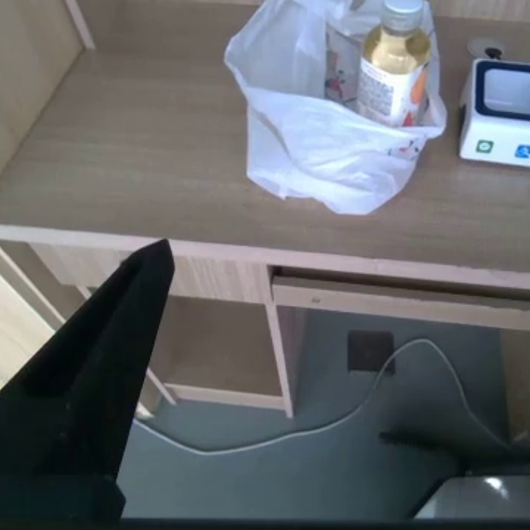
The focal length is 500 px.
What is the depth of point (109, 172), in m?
0.56
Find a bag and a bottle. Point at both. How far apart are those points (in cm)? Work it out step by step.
Bag: at (329, 156), depth ≈ 48.1 cm
Bottle: at (396, 46), depth ≈ 45.8 cm
Difference in the image plane ≈ 11.6 cm
Depth difference = 48.1 - 45.8 = 2.3 cm
Total distance = sqrt(difference in the image plane^2 + depth difference^2) = sqrt(11.6^2 + 2.3^2) = 11.8 cm
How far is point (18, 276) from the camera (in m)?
0.61
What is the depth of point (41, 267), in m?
0.63
